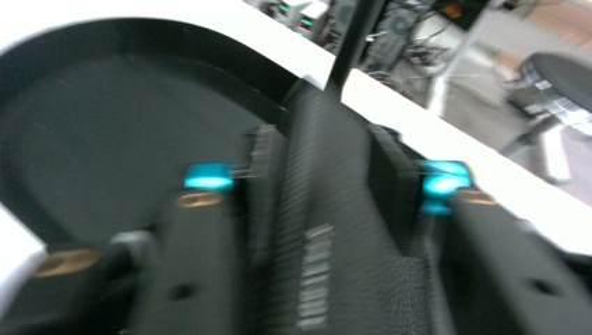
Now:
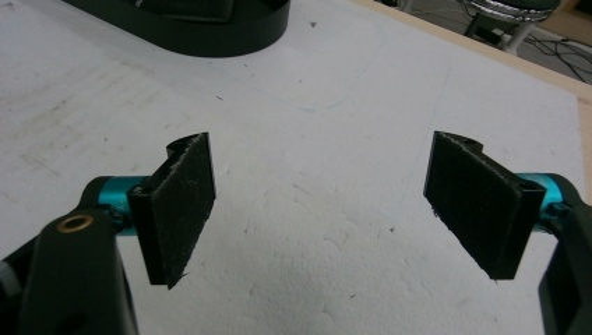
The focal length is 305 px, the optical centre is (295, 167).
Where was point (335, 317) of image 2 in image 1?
out of view
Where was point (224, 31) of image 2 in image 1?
out of view
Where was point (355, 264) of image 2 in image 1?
out of view
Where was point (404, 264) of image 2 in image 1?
out of view
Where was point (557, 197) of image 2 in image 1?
on the gripper
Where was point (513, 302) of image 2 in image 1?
out of view
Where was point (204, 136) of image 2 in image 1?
on the gripper
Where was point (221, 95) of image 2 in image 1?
out of view
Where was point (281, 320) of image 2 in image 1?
out of view
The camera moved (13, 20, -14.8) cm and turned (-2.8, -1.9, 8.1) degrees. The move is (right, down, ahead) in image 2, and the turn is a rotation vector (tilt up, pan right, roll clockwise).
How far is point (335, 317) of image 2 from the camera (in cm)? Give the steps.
Match in image 1: out of view, so can't triangulate
Depth ≈ 14.9 cm
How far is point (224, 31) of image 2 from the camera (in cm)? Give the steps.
Match in image 1: out of view, so can't triangulate
Depth ≈ 24.3 cm
